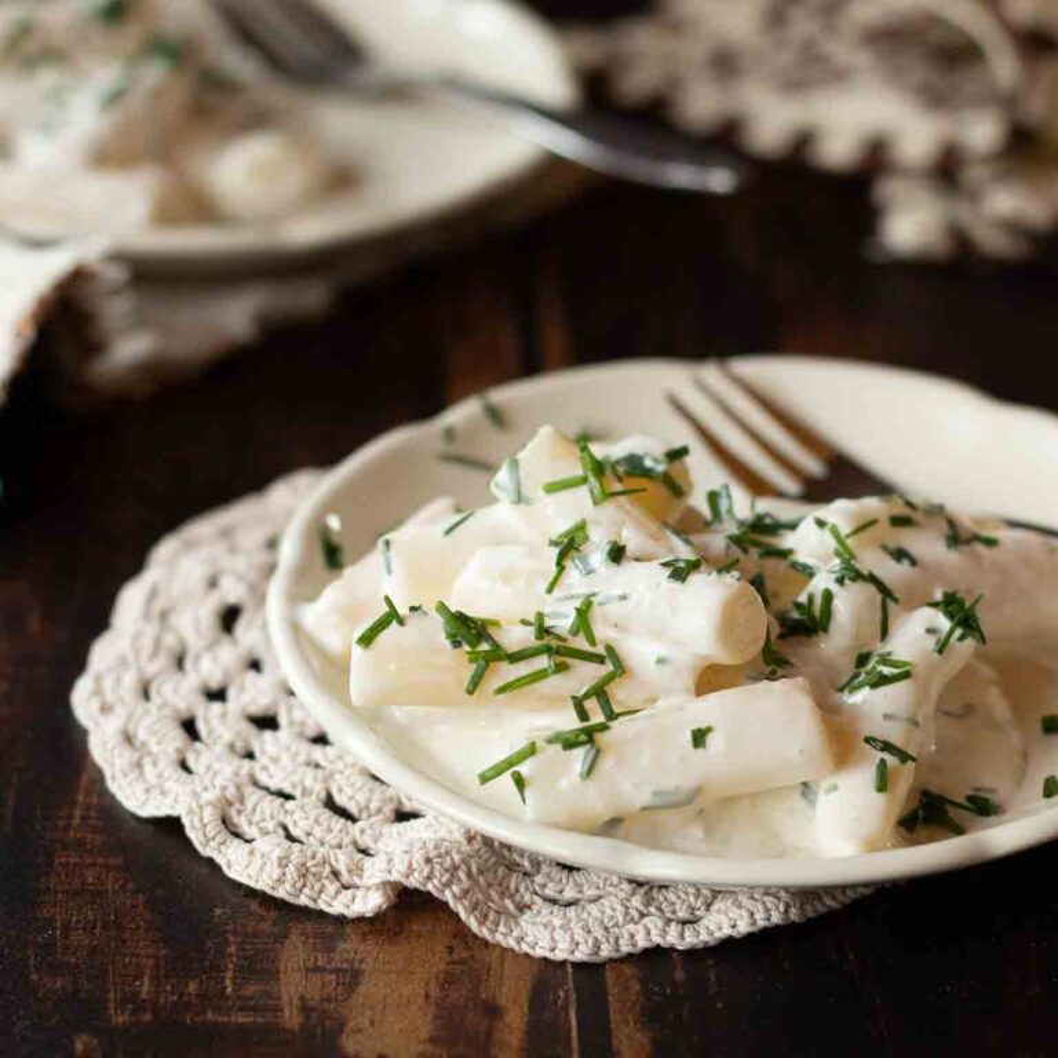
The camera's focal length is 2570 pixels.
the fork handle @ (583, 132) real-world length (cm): 11.3
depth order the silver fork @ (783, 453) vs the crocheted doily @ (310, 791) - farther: silver fork
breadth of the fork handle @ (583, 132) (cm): 1.5
